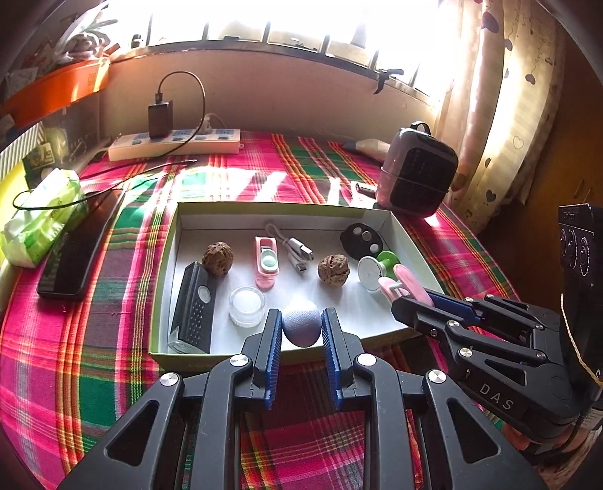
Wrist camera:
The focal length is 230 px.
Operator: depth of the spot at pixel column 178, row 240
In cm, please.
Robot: 20.1
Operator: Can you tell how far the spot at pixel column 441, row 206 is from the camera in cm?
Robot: 43.2
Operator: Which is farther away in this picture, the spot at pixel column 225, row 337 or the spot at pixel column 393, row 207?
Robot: spot at pixel column 393, row 207
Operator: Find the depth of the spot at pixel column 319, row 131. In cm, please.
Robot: 53.0
